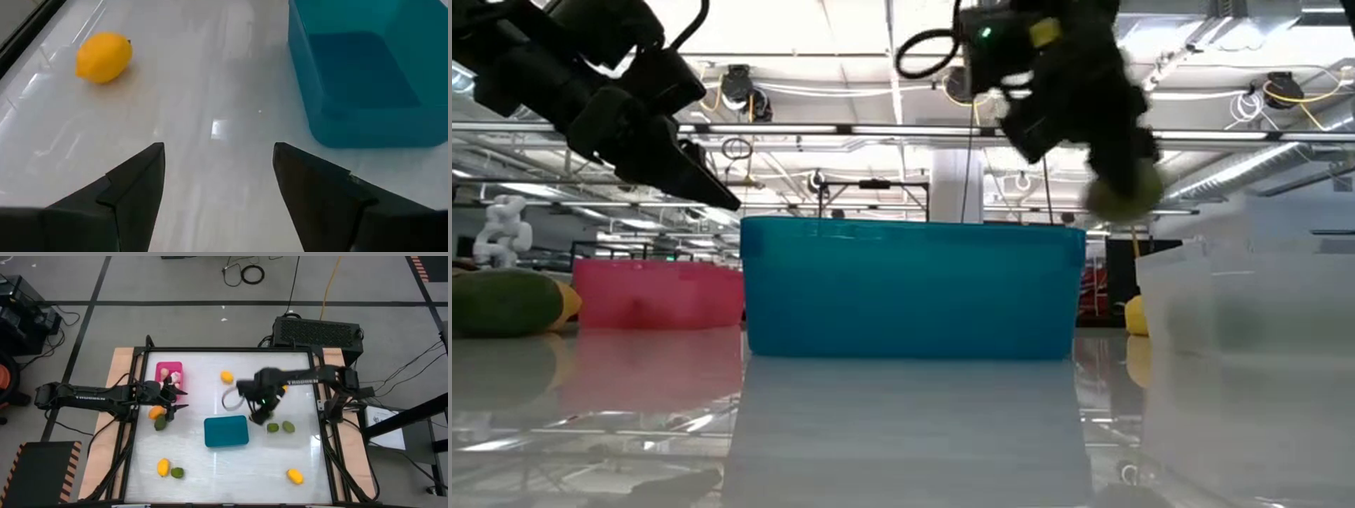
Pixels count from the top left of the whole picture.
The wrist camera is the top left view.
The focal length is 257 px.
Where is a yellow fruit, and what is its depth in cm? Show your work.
Location: (104, 56)
Edge pixels: (95, 83), (111, 32)
Apparent size = sqrt((111 - 95)^2 + (83 - 32)^2) = 53 px
Actual size: about 6.1 cm
Depth = focal length * actual size / apparent size = 257 * 6.1 / 53 = 29.6 cm
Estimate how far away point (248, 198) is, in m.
0.21
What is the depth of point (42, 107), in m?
0.30
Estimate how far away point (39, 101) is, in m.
0.31
